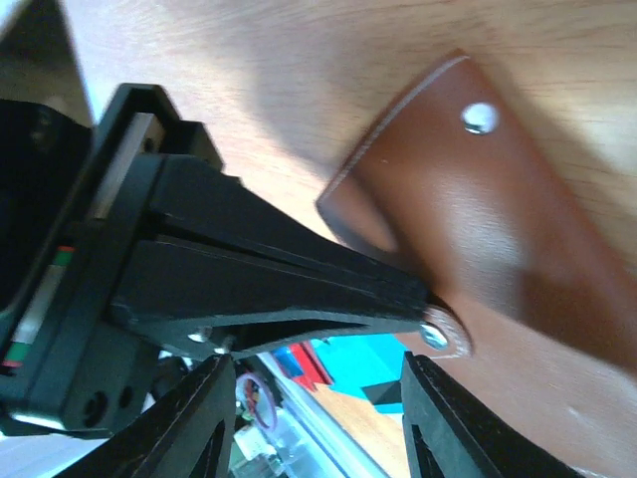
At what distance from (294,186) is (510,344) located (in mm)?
115

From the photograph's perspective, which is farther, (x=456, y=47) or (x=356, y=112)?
(x=356, y=112)

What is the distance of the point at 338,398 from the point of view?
298 millimetres

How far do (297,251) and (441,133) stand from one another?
4.6cm

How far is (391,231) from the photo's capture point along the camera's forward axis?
0.388 feet

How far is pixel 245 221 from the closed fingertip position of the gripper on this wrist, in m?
0.043

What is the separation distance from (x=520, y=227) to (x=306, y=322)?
68 mm

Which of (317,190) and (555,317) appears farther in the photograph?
(317,190)

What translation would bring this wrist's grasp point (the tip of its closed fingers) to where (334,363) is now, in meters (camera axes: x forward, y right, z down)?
(0.163, 0.012, 0.050)

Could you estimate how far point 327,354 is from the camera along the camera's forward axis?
0.849 ft

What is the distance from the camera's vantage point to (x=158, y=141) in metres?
0.128

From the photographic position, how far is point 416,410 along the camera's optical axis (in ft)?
0.283

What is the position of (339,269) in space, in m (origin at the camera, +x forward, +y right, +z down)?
(0.105, 0.006, 0.009)

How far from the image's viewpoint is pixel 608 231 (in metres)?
0.080

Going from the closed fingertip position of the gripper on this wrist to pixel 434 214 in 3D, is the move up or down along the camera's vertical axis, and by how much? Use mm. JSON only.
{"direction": "up", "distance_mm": 39}

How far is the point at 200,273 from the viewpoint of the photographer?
95mm

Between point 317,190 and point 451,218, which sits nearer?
point 451,218

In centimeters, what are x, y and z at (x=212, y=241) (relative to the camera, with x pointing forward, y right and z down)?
(10.1, -2.6, 0.1)

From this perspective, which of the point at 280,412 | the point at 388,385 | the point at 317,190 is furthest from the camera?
the point at 280,412

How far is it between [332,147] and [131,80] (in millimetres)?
280

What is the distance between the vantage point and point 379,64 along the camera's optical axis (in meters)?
0.107

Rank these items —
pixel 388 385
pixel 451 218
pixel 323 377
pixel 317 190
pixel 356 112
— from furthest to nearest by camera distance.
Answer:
pixel 323 377 > pixel 388 385 > pixel 317 190 > pixel 356 112 > pixel 451 218

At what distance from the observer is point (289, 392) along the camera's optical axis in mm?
441

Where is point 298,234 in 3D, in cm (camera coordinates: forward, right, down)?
(10.6, -0.5, 0.0)

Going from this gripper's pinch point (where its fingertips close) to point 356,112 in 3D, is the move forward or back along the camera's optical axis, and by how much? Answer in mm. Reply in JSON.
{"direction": "forward", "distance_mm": 29}

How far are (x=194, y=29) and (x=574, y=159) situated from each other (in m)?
0.181
